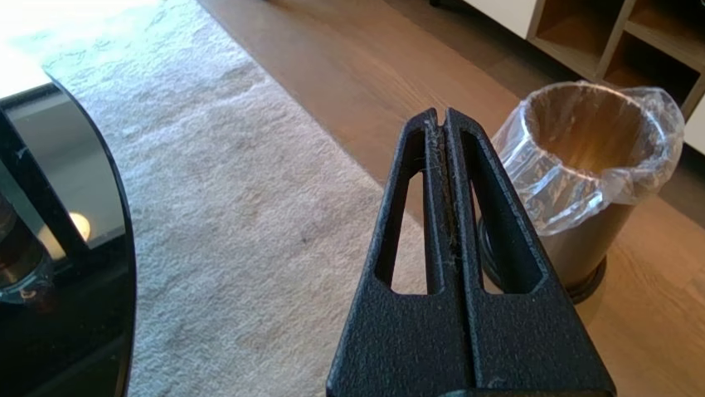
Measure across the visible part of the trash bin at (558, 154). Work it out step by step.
Real size: about 19.9 cm
Opposite edges: (507, 120), (634, 205)
Size in the image = sqrt((634 - 507)^2 + (205 - 120)^2) = 153 px
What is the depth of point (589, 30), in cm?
121.2
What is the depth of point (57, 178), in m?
0.469
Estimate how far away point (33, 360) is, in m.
0.360
